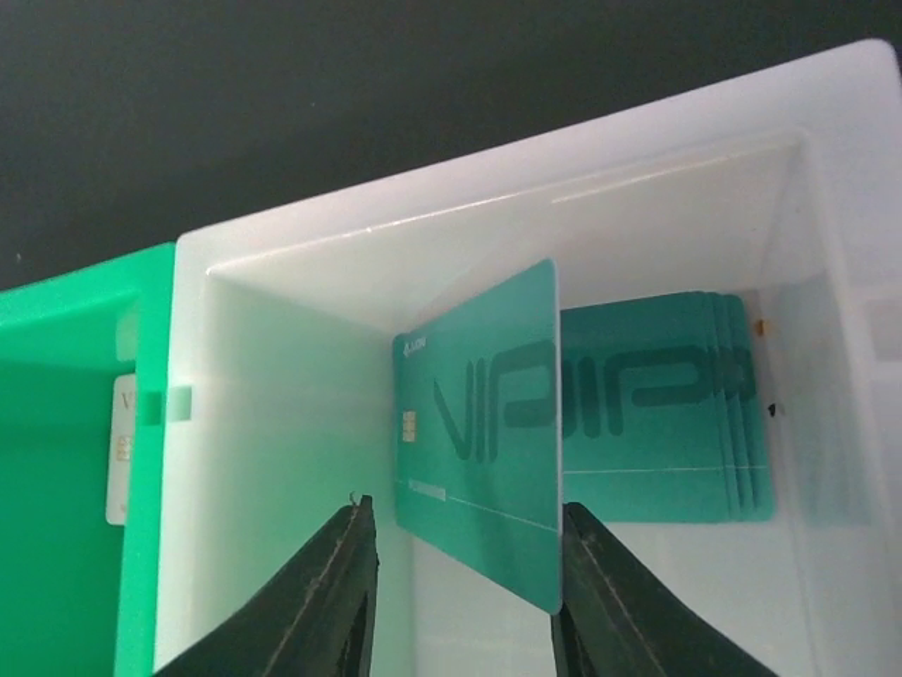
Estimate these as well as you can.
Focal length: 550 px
Which direction, right or left, should a viewer glance to move from the teal credit card located at 477,388 over to the white card located at 123,388 in this picture? Answer in JSON. -> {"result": "left"}
On a round trip from its current spot to the white card located at 123,388 and back, does the gripper's outbound leg head left in the camera view? Answer in JSON. -> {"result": "yes"}
Would the white card located at 123,388 need a longer hook than the teal credit card located at 477,388 to pull it in to the camera? Answer in JSON. -> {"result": "yes"}
